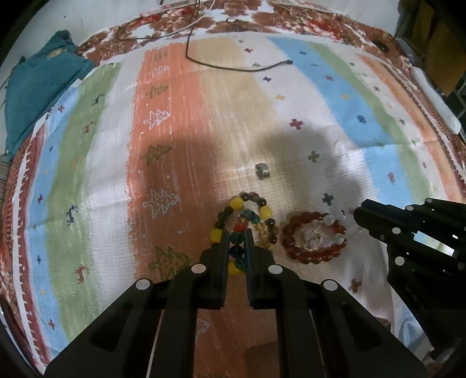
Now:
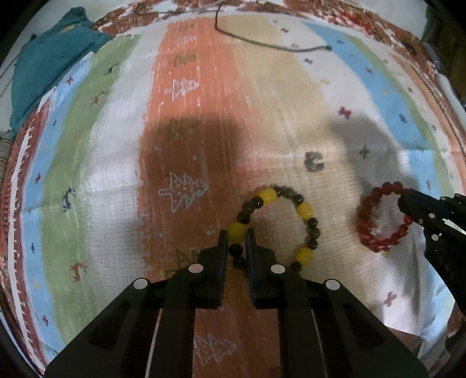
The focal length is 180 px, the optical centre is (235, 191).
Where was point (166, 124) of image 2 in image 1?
[146, 151]
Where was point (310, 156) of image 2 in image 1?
[260, 167]
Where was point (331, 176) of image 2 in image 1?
[279, 182]
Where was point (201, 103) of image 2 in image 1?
[172, 130]
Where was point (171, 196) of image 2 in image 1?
[152, 206]
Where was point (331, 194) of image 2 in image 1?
[279, 196]
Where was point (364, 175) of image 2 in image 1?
[314, 177]
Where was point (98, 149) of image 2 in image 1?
[93, 173]
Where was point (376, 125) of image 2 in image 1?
[329, 131]
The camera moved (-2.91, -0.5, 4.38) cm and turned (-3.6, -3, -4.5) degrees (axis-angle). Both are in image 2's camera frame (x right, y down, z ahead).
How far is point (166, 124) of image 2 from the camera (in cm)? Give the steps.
Match in image 1: (146, 151)
Lens distortion: too large to triangulate
Depth ≈ 16.5 cm
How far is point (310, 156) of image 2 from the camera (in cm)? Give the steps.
Match in image 1: (260, 167)
Lens distortion: too large to triangulate
Depth ≈ 15.8 cm
